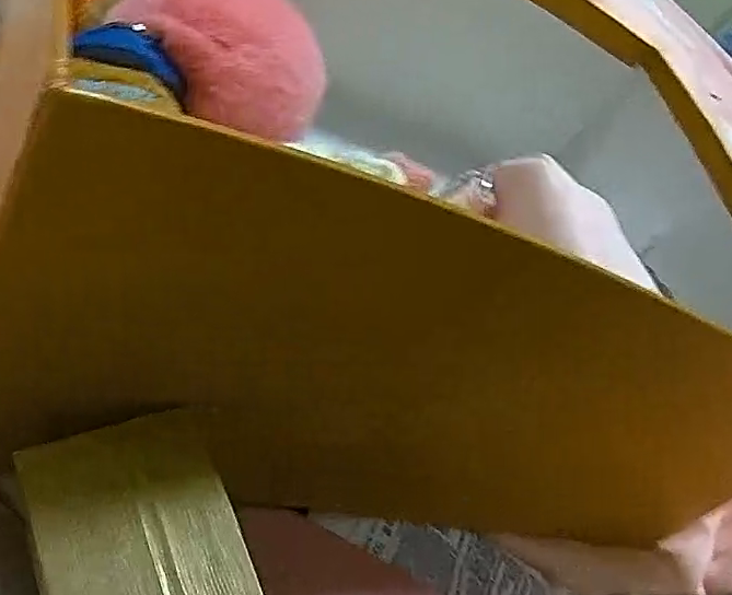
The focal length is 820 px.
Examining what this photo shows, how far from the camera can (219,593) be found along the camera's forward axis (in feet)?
0.475

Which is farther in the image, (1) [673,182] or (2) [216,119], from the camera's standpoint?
(1) [673,182]

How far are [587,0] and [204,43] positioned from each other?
20.1cm

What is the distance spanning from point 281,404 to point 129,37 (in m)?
0.130

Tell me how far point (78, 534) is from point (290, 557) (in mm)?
91

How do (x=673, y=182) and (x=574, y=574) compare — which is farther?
(x=673, y=182)

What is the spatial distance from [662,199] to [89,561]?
1.045ft

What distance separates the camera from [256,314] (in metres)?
0.163

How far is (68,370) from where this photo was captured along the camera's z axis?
16.3cm

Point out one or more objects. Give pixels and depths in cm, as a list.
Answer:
- orange container [352,337]: 17.5 cm
- small gold box [150,572]: 14.6 cm

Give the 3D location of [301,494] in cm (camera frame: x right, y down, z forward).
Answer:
(-1.8, 5.7, 23.1)

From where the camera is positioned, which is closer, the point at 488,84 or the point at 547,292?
the point at 547,292

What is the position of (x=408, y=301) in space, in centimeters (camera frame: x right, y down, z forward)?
(0.9, 0.1, 17.0)

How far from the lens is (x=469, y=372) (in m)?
0.196

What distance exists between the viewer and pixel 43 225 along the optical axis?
131 mm

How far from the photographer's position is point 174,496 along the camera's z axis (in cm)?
16.0

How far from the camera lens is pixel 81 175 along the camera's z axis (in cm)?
12.5

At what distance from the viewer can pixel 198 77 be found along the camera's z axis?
25.1 cm
